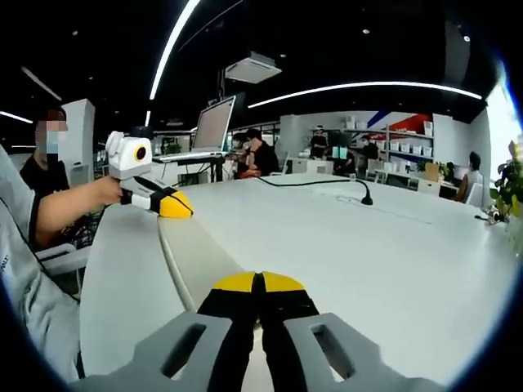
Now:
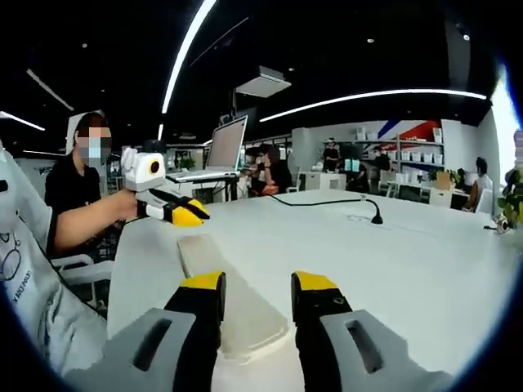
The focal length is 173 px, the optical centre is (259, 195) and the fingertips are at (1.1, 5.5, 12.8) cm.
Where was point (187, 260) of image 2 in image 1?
[169, 244]
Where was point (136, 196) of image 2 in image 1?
[120, 184]
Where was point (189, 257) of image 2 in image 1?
[172, 242]
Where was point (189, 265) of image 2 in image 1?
[171, 249]
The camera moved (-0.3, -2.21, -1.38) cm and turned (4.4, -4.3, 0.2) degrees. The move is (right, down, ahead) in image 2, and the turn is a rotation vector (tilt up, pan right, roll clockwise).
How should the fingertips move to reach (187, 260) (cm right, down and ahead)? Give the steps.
Match in image 1: (169, 244)
Lens distortion: too large to triangulate
Depth by eye: about 21.0 cm
Right of the camera: about -9.8 cm
Down from the camera: about 8.8 cm
Offset = (right, down, depth) - fingertips = (-9.8, 8.8, 21.0) - (1.1, 5.5, 12.8) = (-10.9, 3.3, 8.2) cm
Is that point where the fingertips would close? no
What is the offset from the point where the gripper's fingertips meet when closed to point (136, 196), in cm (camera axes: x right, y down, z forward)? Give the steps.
Match in image 1: (120, 184)
Lens distortion: too large to triangulate
Depth by eye: about 24.5 cm
Right of the camera: about -21.5 cm
Down from the camera: about 0.1 cm
Offset = (right, down, depth) - fingertips = (-21.5, 0.1, 24.5) - (1.1, 5.5, 12.8) = (-22.6, -5.4, 11.7) cm
Is that point where the fingertips would close? no
